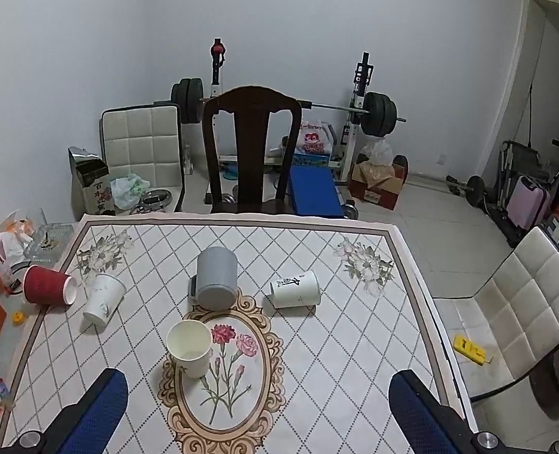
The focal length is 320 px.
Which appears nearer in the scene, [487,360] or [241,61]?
[487,360]

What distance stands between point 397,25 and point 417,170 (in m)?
1.335

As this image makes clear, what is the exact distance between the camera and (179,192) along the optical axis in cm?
146.5

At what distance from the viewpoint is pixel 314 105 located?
2079 mm

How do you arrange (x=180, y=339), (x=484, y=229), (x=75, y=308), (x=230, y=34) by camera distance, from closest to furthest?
1. (x=180, y=339)
2. (x=75, y=308)
3. (x=230, y=34)
4. (x=484, y=229)

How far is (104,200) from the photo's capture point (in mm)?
1167

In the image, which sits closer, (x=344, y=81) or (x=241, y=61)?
(x=241, y=61)

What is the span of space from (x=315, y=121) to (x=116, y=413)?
8.096 feet

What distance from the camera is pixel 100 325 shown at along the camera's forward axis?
51.8 cm

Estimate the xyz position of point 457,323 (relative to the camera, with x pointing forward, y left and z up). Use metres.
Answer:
(0.985, -0.656, -0.321)

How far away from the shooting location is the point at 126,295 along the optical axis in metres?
0.593

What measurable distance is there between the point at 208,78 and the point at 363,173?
4.240 feet

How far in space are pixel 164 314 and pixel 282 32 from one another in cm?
203.3

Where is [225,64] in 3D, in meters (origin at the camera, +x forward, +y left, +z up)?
(1.984, 0.350, 1.152)

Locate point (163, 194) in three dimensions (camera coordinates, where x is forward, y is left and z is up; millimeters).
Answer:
(1407, 536, 162)

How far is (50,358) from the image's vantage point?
44.7cm

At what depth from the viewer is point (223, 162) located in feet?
8.026

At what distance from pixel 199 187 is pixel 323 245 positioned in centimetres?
169.2

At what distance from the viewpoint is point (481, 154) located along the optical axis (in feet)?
8.597

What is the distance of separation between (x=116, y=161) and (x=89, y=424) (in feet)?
5.163

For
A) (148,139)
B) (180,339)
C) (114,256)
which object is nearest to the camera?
(180,339)

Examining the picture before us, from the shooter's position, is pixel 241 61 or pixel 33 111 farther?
pixel 241 61

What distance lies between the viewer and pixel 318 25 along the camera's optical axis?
187.3 centimetres
